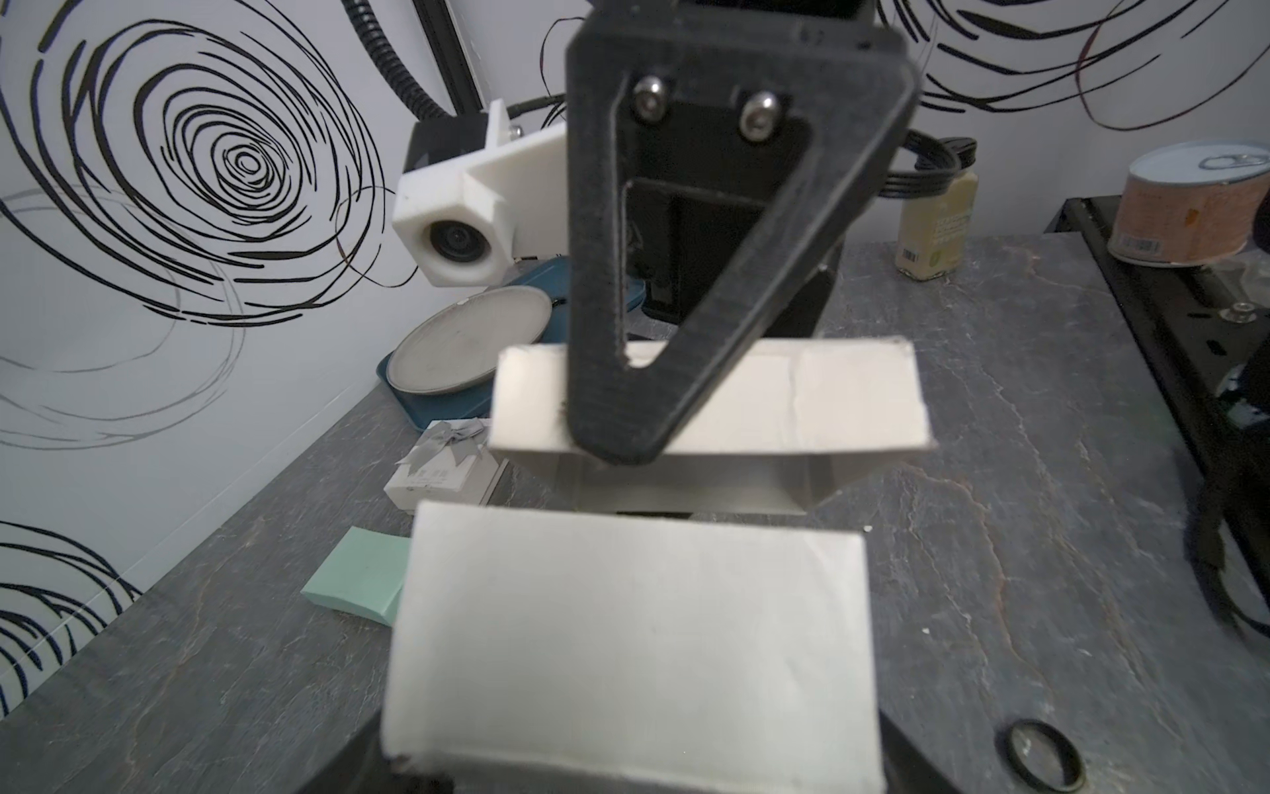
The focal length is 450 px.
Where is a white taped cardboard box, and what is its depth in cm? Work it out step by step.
Pixel: (615, 652)
Opposite edges: (393, 639), (873, 674)
Apparent size = sqrt((873 - 393)^2 + (674 - 639)^2) = 481 px
True size ≈ 7.2 cm
Depth = focal length * true size / apparent size = 450 * 7.2 / 481 = 6.7 cm
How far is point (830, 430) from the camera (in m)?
0.073
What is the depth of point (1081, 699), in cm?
19.0
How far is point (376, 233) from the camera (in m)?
0.577
